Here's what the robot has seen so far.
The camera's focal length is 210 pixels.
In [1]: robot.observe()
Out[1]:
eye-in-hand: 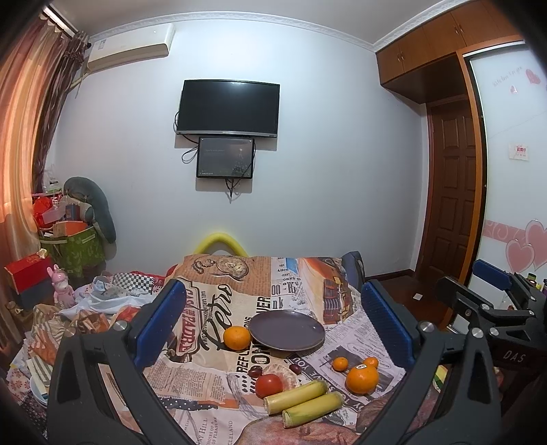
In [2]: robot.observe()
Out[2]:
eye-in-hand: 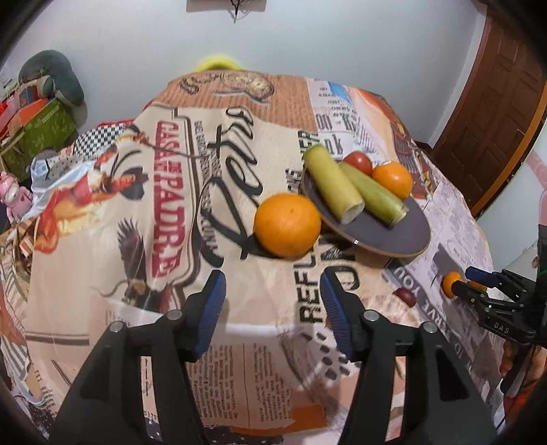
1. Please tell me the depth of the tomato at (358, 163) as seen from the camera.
28 centimeters
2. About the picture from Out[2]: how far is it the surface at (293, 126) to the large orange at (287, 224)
26 centimeters
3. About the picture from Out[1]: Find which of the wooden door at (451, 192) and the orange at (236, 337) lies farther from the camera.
the wooden door
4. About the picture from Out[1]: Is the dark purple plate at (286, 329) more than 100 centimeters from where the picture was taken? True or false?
false
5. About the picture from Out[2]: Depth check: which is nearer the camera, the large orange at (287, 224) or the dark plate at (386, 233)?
the large orange
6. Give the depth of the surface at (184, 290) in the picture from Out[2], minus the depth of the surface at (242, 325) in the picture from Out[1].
-35 centimeters
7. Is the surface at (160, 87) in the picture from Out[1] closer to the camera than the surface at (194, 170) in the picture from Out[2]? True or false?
false
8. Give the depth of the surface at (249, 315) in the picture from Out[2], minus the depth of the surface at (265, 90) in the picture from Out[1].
-119 centimeters
